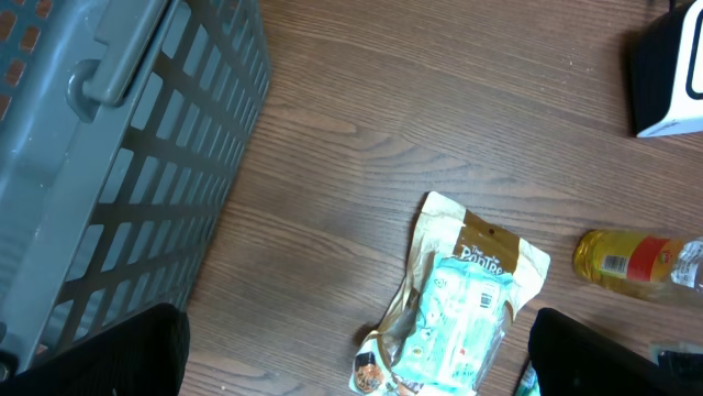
**Question:** Does a forward move of 10 inches take the gripper's fingertips past the bottle at <640, 264>?
[A] No [B] Yes
**Answer:** B

**Question:** To end up at the bottle at <640, 264>, should the grey basket at <157, 138> be nudged left or right?
[A] left [B] right
**Answer:** B

**Question:** With respect to the bottle at <640, 264>, where is the grey basket at <157, 138> in depth from the camera: closer or farther?
[A] farther [B] closer
**Answer:** B

**Question:** If someone slid the bottle at <640, 264> over to the grey basket at <157, 138>, would it travel up or down in the frame?
[A] up [B] down
**Answer:** A

